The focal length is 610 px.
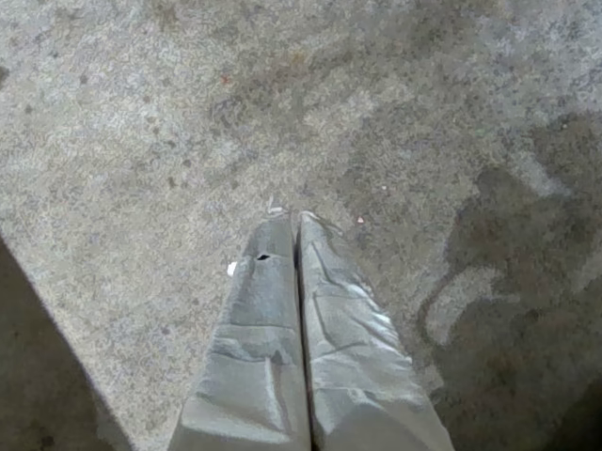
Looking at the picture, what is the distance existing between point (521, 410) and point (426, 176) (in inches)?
8.80

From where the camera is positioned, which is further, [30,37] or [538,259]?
[538,259]

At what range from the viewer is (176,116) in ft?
1.65

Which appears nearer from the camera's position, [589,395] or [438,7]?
[438,7]

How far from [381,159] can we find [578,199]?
0.17 metres

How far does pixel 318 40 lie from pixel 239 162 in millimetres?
115

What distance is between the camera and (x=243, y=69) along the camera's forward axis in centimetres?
50.2

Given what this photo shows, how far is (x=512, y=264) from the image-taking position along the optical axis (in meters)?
0.53

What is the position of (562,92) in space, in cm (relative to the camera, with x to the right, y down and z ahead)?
(20.7, -10.6, 51.9)

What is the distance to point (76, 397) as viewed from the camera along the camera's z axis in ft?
1.71

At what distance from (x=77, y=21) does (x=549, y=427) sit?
1.745 feet

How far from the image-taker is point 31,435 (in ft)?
1.72

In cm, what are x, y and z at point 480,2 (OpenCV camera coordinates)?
(13.9, -17.5, 50.8)

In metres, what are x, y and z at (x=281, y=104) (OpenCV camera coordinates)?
(-0.017, -0.098, 0.507)

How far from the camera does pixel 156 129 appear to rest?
1.649 feet

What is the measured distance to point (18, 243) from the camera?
50.6cm

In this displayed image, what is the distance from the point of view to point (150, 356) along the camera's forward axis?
0.52 meters

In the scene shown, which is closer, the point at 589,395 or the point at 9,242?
the point at 9,242

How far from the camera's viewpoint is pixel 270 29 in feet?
1.64

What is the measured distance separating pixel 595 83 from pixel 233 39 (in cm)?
29.2

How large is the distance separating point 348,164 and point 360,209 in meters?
0.04
